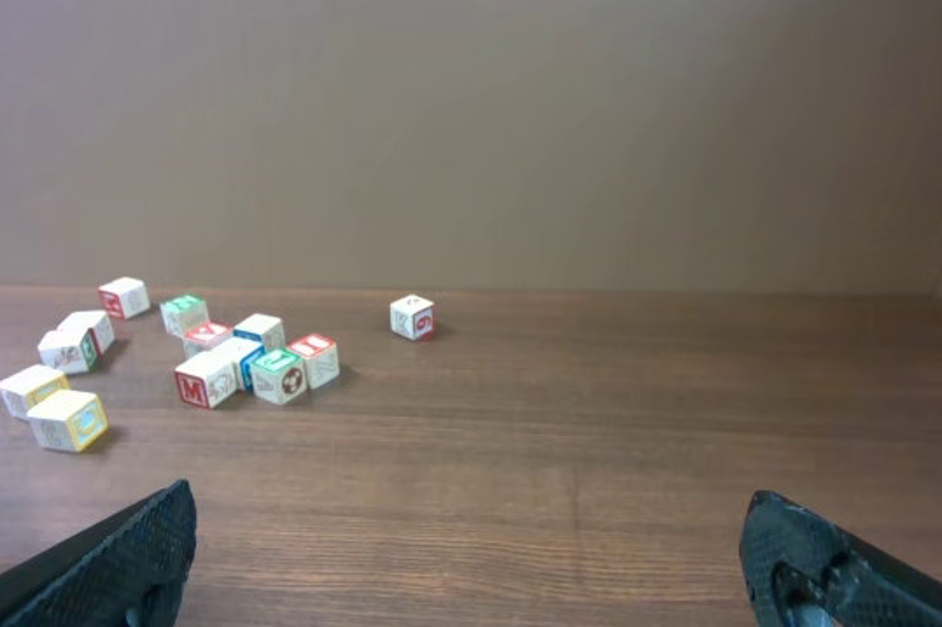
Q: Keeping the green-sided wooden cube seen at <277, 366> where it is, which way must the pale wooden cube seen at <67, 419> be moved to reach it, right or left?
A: right
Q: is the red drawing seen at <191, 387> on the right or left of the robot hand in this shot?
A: left
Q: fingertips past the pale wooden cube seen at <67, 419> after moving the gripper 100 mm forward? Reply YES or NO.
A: NO
